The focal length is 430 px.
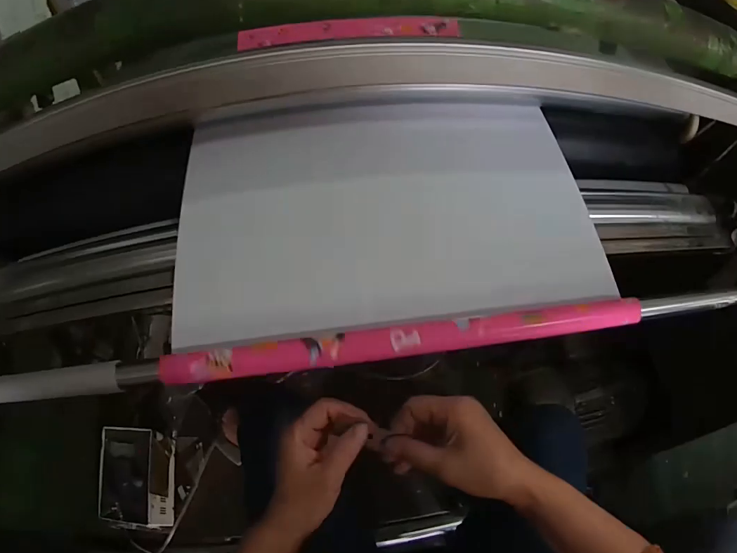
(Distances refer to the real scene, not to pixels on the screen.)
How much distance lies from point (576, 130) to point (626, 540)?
0.51m

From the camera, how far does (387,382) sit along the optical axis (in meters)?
1.02

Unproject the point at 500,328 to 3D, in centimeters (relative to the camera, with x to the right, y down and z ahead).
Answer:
(11.5, 4.4, 36.3)

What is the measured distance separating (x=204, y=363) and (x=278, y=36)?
72.7cm

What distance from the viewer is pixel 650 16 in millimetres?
320

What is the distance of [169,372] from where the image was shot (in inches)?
13.62

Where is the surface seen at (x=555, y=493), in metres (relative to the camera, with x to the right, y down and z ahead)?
(0.139, 0.161, 0.272)

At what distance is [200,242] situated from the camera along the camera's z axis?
425mm

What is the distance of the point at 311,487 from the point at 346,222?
25.4 centimetres

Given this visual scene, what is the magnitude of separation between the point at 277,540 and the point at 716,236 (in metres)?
0.68

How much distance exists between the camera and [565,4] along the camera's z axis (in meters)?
0.32

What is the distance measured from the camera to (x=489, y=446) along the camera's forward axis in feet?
0.98

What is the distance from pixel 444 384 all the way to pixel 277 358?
72.7 cm

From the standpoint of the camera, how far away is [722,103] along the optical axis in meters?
0.40

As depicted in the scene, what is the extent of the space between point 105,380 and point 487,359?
0.84 metres

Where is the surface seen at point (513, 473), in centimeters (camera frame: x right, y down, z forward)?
(10.7, 14.7, 28.5)

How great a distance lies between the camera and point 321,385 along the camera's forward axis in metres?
1.00

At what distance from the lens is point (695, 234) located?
47.9 centimetres
